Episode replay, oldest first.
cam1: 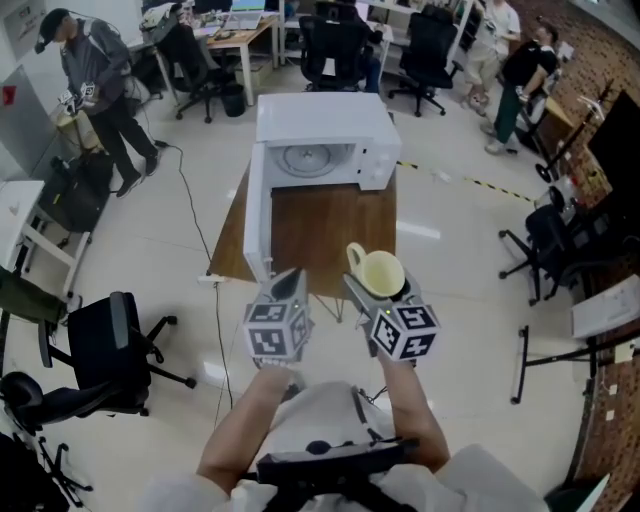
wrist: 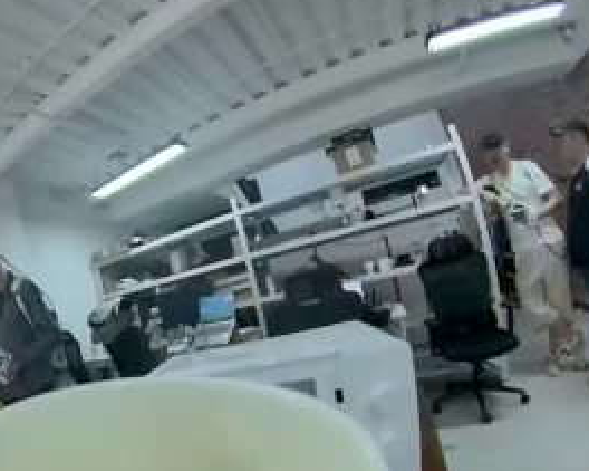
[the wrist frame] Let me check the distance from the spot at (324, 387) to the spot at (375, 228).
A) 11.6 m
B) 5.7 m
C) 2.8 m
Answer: C
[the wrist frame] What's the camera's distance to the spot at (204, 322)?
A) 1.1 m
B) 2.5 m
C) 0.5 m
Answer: B
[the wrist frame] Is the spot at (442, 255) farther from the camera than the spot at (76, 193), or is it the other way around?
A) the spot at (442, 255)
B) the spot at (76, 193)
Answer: B
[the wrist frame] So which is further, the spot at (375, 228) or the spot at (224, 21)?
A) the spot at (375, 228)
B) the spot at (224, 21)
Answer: A
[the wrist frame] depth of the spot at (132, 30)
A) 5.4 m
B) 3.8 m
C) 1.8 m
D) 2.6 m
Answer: C
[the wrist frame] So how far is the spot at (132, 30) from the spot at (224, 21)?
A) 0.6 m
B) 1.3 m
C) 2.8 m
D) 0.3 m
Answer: A
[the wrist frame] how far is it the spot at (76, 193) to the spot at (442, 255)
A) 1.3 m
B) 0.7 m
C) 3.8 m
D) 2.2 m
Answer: C
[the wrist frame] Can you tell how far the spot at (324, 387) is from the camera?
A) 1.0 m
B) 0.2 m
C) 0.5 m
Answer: C
